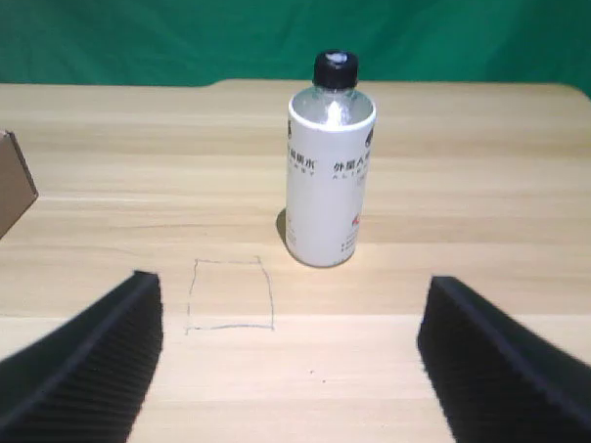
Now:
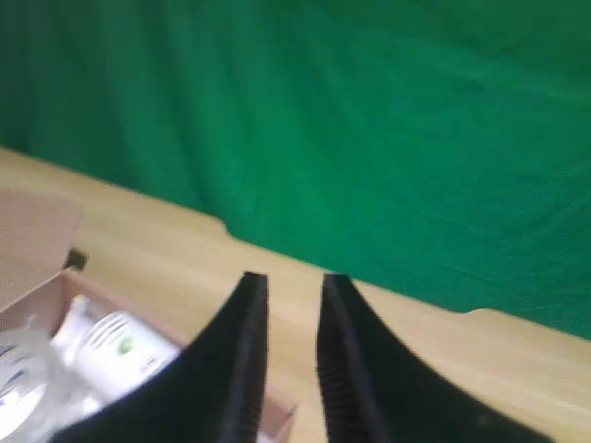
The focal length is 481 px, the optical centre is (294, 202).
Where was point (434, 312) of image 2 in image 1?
[173, 91]
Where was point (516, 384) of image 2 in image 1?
[237, 119]
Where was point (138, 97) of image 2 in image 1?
out of view
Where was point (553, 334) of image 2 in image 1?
[274, 85]
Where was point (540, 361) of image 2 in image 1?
[260, 102]
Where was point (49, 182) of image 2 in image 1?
out of view
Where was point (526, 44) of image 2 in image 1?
out of view
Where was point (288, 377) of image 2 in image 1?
[31, 158]
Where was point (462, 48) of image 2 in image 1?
out of view
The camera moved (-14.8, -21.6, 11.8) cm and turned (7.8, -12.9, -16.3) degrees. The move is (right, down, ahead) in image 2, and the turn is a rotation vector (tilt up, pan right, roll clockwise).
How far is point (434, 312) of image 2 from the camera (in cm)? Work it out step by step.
Same point in image 1: (173, 91)
Lens distortion: small
With the camera's turn undone = (173, 91) rotated by (-7.8, 12.9, 16.3) degrees = (309, 147)
Shift in y = 147 − 312 = -165 px
Pixels from centre = 147 − 202 = -55 px
Depth = (focal length × move down − pixels from centre × move ahead) ÷ shift = (481 × (-21.6) − (-55) × 11.8) ÷ (-165) = (-10389.6 − (-649)) ÷ (-165) = -9740.6 ÷ (-165) = 59.0 cm
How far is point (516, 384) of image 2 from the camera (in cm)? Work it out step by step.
Same point in image 1: (237, 119)
Lens distortion: small
With the camera's turn undone = (237, 119) rotated by (-7.8, 12.9, 16.3) degrees = (361, 187)
Shift in y = 187 − 384 = -197 px
Pixels from centre = 187 − 202 = -15 px
Depth = (focal length × move down − pixels from centre × move ahead) ÷ shift = (481 × (-21.6) − (-15) × 11.8) ÷ (-197) = (-10389.6 − (-177)) ÷ (-197) = -10212.6 ÷ (-197) = 51.8 cm
